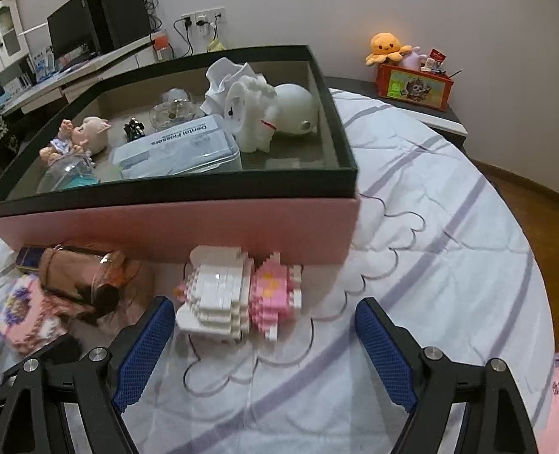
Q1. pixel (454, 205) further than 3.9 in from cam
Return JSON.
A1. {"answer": true}

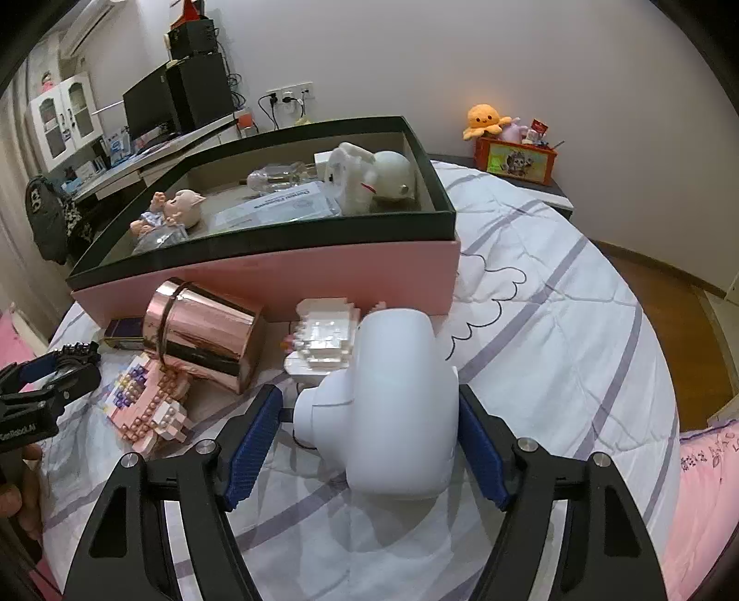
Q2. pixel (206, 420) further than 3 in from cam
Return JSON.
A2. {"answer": true}

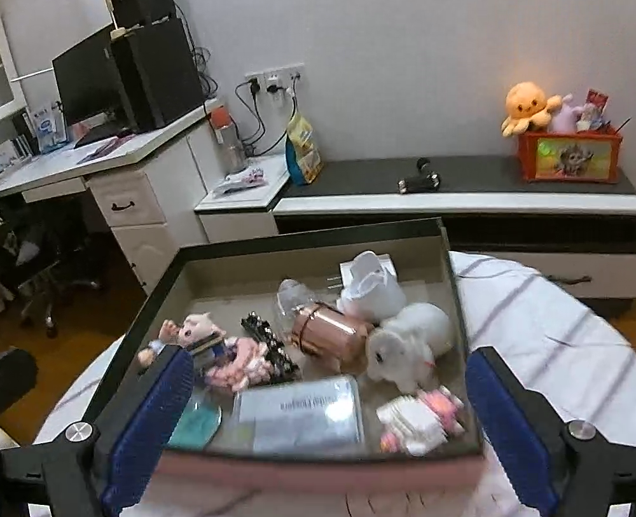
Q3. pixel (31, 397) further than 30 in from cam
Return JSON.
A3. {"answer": true}

